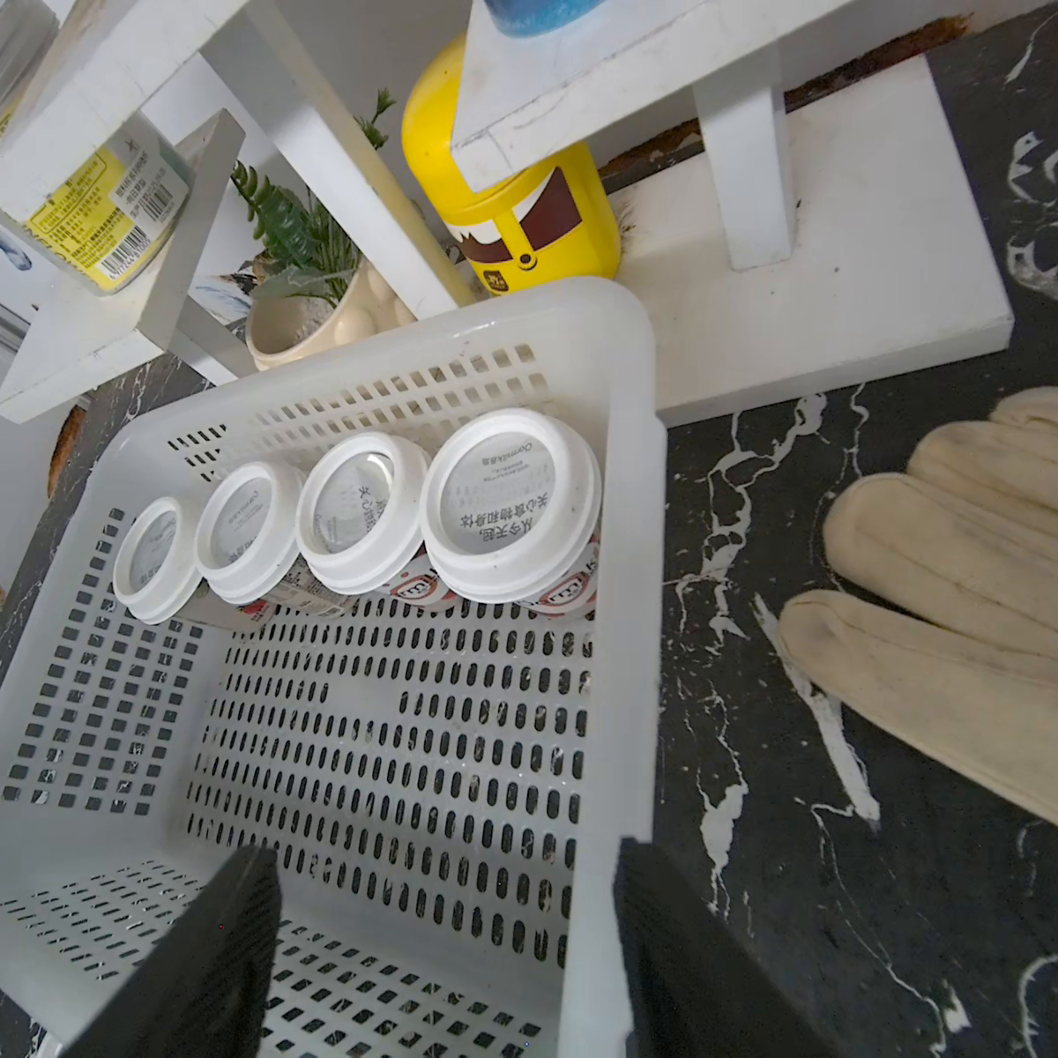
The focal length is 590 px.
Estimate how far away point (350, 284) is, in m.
0.311
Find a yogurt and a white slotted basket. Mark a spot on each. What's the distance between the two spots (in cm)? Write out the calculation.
Yogurt: pixel (358, 512), depth: about 27.2 cm
White slotted basket: pixel (428, 751), depth: about 29.2 cm
Offset across the image: about 11.3 cm
Depth offset = 29.2 - 27.2 = 2.0 cm
Distance = sqrt(offset across the image^2 + depth offset^2) = sqrt(11.3^2 + 2.0^2) = 11.5 cm
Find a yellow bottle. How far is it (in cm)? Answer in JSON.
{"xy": [534, 229], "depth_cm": 27.5}
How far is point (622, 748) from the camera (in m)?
0.145
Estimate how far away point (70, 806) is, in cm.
33.9
